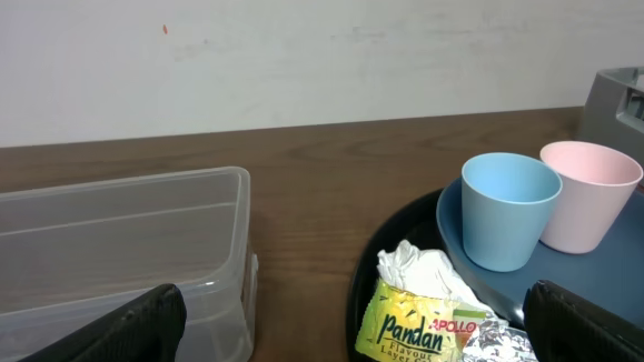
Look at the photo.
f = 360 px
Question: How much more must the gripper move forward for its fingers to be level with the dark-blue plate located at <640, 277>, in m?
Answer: 0.159 m.

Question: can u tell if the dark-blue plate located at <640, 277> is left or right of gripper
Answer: Right.

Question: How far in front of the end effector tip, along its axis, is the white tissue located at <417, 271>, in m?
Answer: 0.142 m.

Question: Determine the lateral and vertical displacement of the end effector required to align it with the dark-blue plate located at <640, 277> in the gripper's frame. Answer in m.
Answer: 0.236 m to the right, 0.136 m down.

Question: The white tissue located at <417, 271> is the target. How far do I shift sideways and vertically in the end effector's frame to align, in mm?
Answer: 47 mm to the right, 114 mm down.

